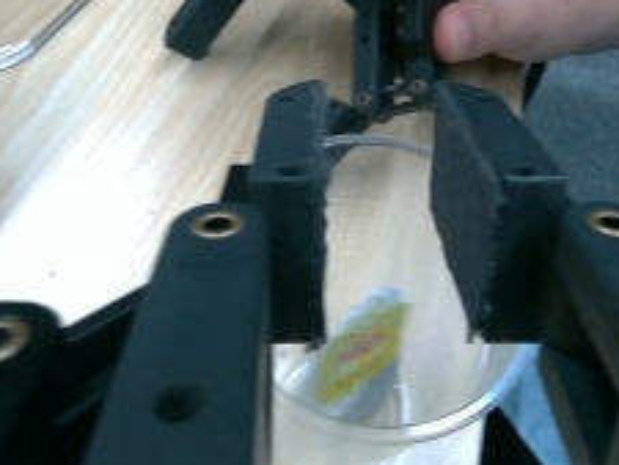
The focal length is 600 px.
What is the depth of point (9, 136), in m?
0.255
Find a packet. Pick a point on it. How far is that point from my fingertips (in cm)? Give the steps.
Where the fingertips would meet: at (392, 183), depth ≈ 11.2 cm
Packet: at (361, 348), depth ≈ 20.5 cm
Ahead = object depth − fingertip depth = 20.5 − 11.2 = 9.3 cm
Right of the fingertips ≈ -0.2 cm
Down from the fingertips ≈ 6.3 cm
Total distance = √(ahead² + right² + down²) = √(9.3² + (-0.2)² + 6.3²) = 11.2 cm
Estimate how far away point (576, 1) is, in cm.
27.0
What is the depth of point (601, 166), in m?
1.179
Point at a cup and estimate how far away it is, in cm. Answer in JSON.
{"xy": [394, 389], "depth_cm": 19.9}
